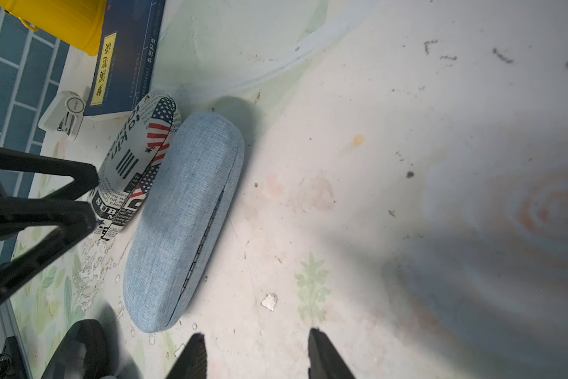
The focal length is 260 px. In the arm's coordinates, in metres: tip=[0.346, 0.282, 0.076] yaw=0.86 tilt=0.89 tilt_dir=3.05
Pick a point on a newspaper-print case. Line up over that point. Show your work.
Newspaper-print case: pixel (137, 165)
Where the gripper would land: (323, 313)
Error right in the image ≈ -0.138 m
Error up in the image ≈ 0.096 m
Image right, in the arm's axes = (cos(yaw), sin(yaw)) = (cos(0.86), sin(0.86)) = (0.652, 0.758)
Image up, in the arm's axes = (-sin(yaw), cos(yaw)) = (-0.758, 0.652)
Move = error right * image right + error up * image up = -0.138 * (0.652, 0.758) + 0.096 * (-0.758, 0.652) = (-0.163, -0.042) m
New position = tip + move = (0.346, 0.282) + (-0.163, -0.042) = (0.183, 0.240) m
Length of the move = sqrt((-0.163)^2 + (-0.042)^2) = 0.168 m
Lined up already (within 0.02 m)? 0.168 >= 0.02, so no
